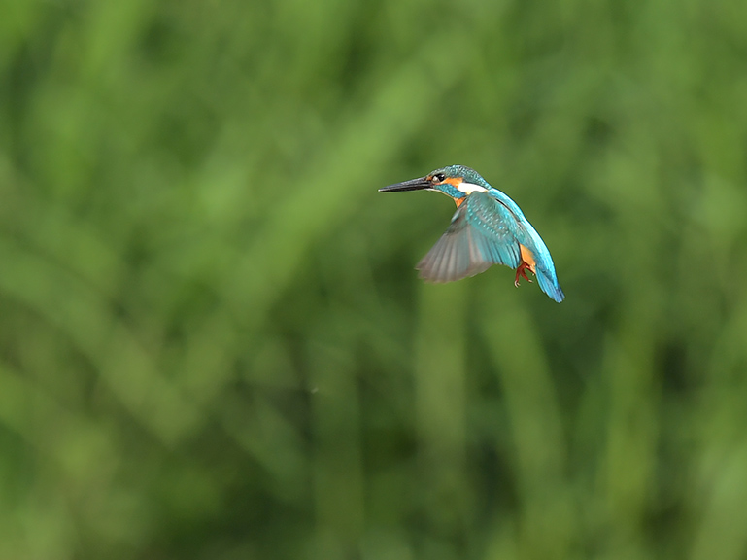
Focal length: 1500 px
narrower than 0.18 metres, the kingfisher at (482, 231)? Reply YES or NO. YES
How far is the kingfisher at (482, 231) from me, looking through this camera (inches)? 41.3 inches
